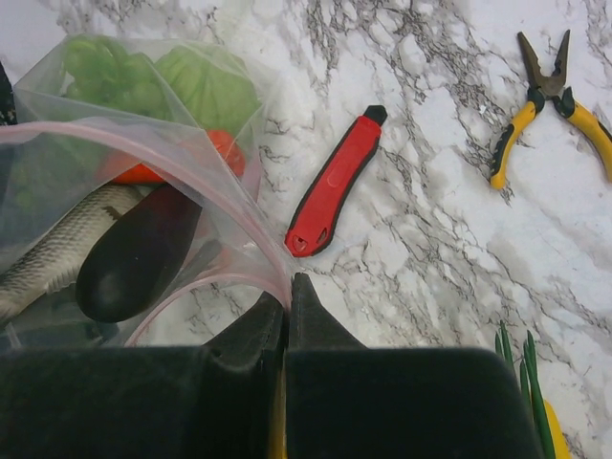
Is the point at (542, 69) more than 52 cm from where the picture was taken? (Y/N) N
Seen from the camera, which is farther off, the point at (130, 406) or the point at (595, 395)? point at (595, 395)
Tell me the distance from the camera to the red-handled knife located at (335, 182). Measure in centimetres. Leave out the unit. 32.9
